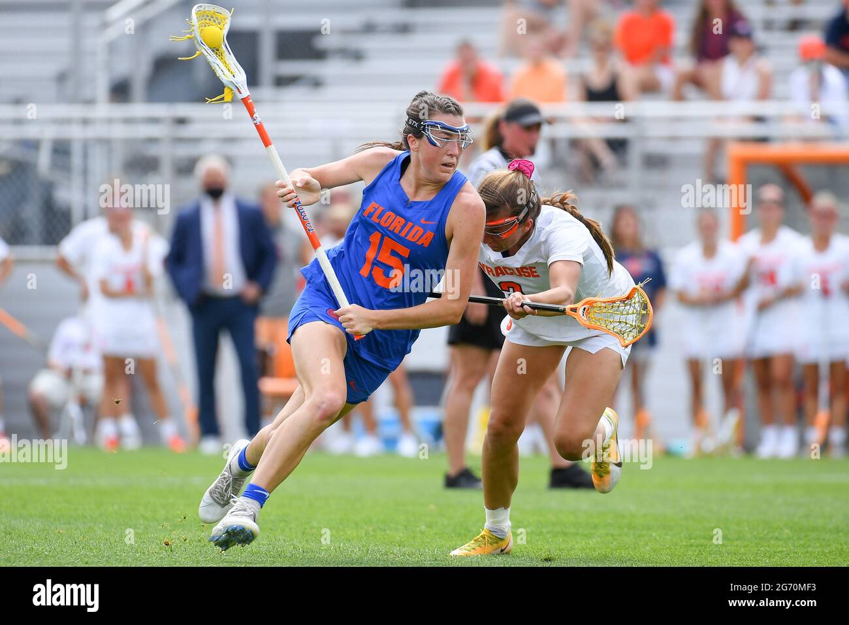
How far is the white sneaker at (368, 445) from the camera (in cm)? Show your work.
Opposite edges: (353, 450), (382, 450)
Physical span parallel to the image plane ≈ 32.2 cm
Apparent span = 382 - 353 = 29 px
Focal length ≈ 1240 px
Depth = focal length × physical span / apparent span = 1240 × 32.2 / 29 = 1376.8 cm
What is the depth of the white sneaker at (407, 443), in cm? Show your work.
Opposite edges: (407, 433), (407, 457)
Physical span parallel to the image plane ≈ 26.6 cm
Apparent span = 457 - 433 = 24 px
Depth = focal length × physical span / apparent span = 1240 × 26.6 / 24 = 1374.3 cm
